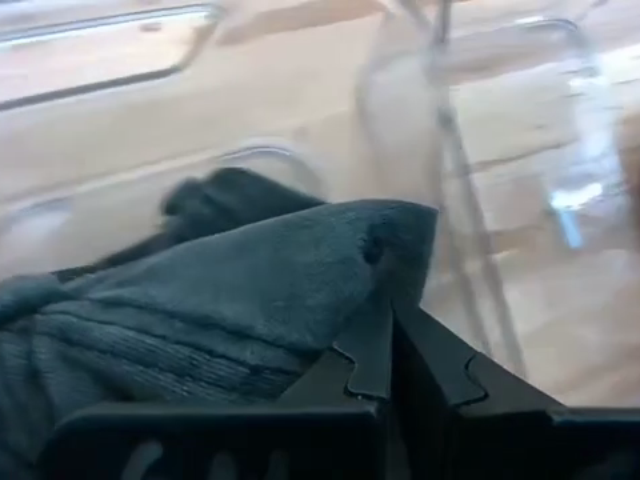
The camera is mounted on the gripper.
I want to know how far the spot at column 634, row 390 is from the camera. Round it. ~23 cm
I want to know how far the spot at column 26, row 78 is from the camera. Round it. ~18 cm
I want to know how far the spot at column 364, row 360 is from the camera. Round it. ~7 cm
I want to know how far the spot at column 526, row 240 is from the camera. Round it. ~22 cm
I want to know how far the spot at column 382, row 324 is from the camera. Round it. ~9 cm
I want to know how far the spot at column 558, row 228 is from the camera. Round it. ~22 cm
